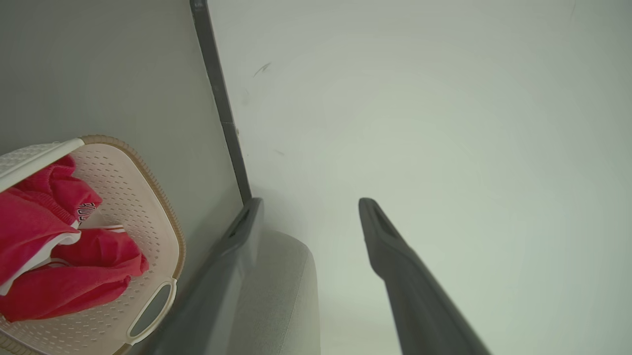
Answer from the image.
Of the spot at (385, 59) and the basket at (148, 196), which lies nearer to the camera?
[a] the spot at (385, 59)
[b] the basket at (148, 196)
[b]
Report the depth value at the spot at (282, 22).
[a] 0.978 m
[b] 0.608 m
[b]
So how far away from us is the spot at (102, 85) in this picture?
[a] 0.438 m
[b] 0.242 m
[a]
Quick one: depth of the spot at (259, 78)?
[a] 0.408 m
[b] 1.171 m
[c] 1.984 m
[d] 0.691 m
[d]
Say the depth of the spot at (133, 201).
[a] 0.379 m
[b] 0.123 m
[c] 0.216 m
[a]
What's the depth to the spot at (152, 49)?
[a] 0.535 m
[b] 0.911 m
[a]
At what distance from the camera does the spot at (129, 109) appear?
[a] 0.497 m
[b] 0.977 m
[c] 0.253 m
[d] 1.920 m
[a]
